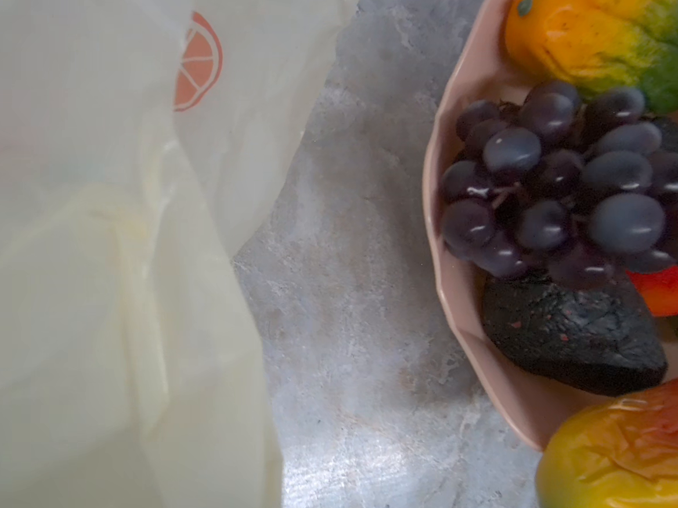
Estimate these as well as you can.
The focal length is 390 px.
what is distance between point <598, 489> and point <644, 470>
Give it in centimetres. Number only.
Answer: 1.6
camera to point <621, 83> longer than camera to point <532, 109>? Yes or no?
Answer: Yes.
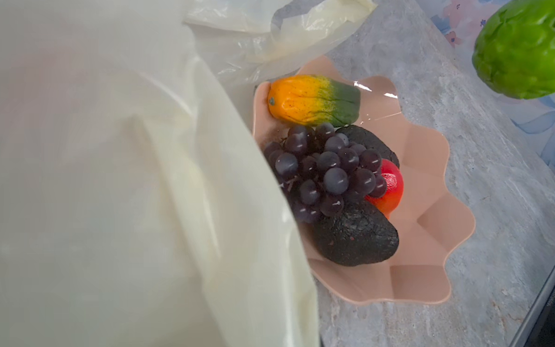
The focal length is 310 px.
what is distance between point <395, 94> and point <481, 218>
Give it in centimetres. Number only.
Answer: 21.2
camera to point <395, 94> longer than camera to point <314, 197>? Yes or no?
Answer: Yes.
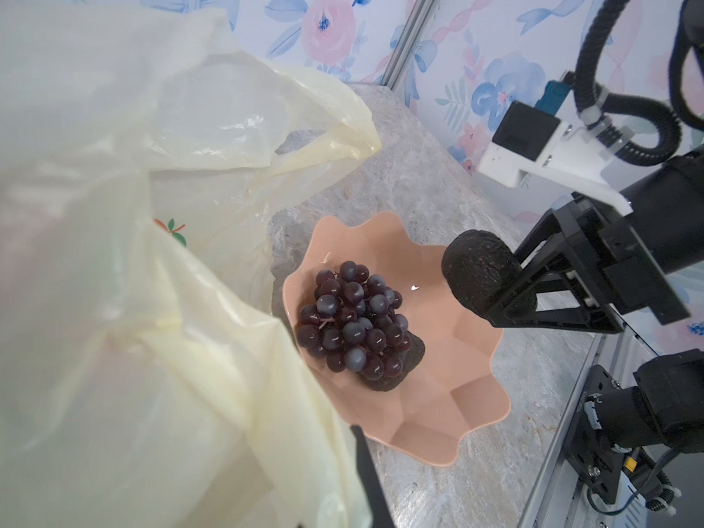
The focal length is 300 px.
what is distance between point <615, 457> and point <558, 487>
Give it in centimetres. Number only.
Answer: 11.3
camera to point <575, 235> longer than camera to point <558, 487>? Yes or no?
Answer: No.
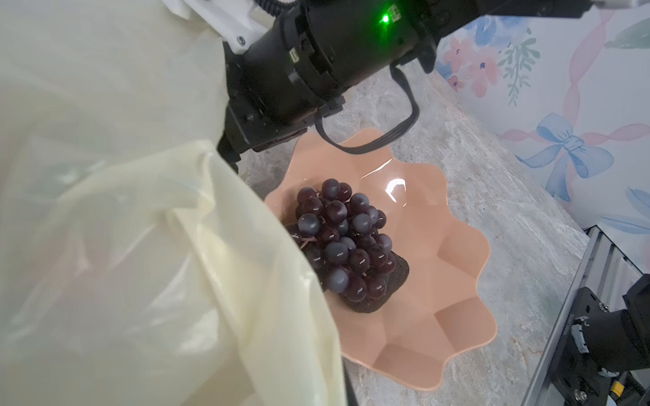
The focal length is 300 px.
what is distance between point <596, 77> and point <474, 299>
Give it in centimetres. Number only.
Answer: 50.9
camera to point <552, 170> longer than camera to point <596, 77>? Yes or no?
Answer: Yes.
